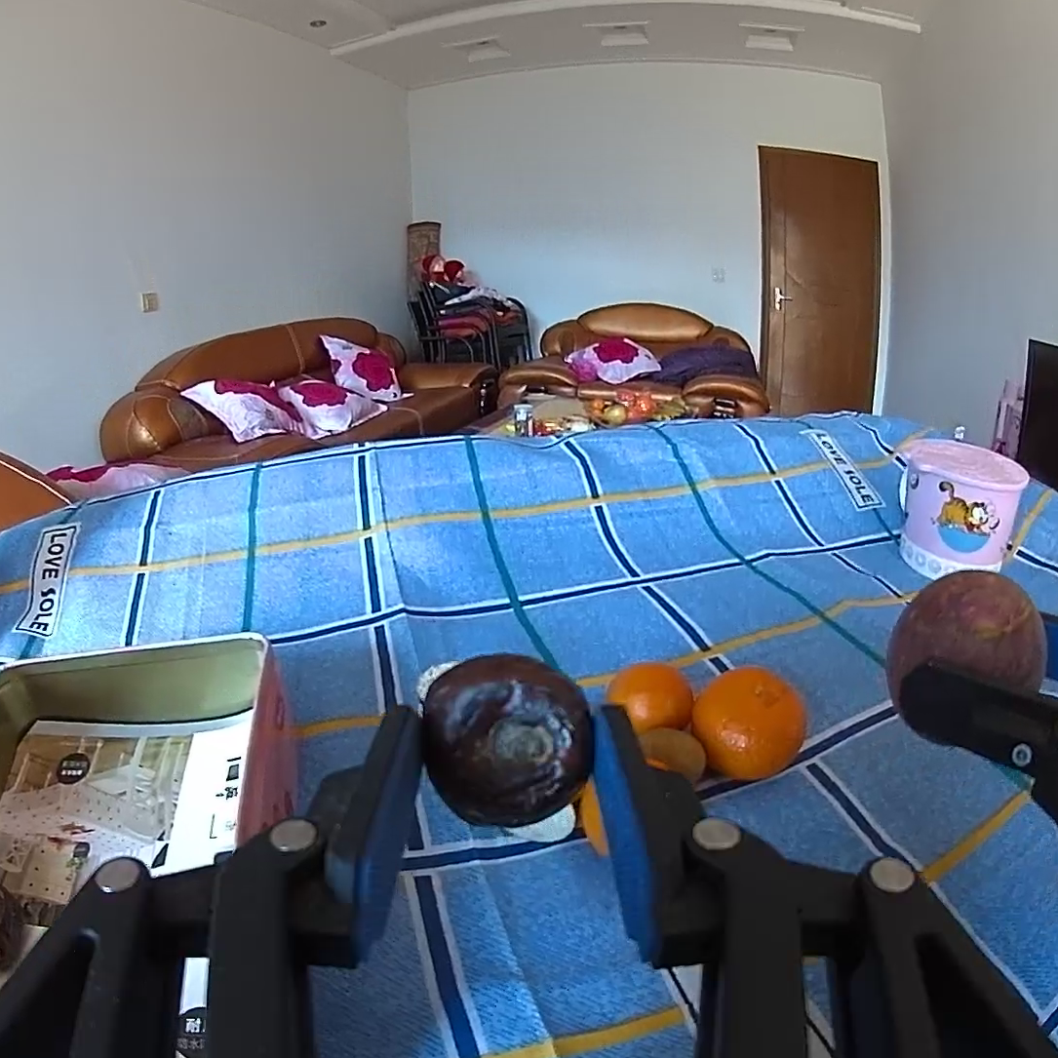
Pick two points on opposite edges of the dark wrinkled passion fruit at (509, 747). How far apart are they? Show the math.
Real size ≈ 3.7 cm
Opposite edges: (501, 653), (516, 828)
Apparent size = √((516 − 501)² + (828 − 653)²) = 176 px
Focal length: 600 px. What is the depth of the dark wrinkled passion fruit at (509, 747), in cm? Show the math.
Depth = focal length × real size / apparent size = 600 × 3.7 / 176 = 12.6 cm
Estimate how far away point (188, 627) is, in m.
0.319
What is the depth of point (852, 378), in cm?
361.7
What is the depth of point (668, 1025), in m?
0.124
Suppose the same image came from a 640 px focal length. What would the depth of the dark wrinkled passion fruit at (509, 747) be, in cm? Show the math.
Depth = focal length × real size / apparent size = 640 × 3.7 / 176 = 13.5 cm
